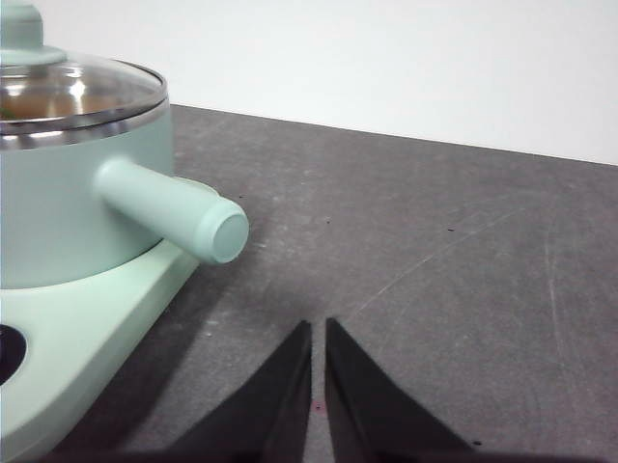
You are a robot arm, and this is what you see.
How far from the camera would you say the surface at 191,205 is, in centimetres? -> 20.0 cm
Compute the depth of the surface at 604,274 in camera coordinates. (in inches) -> 16.0 in
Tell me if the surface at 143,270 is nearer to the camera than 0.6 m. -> Yes
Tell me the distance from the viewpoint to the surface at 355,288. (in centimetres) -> 35.6 cm
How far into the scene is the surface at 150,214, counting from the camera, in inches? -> 8.4 in
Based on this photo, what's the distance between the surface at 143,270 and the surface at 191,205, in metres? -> 0.085 m
